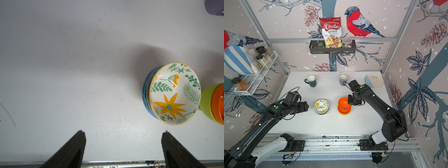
Is the lime green bowl near (205, 101) right of the gripper or left of it?
Answer: right
Along the gripper's pointing direction, would the lime green bowl near (205, 101) lie beyond a 20 cm advance?
Answer: no
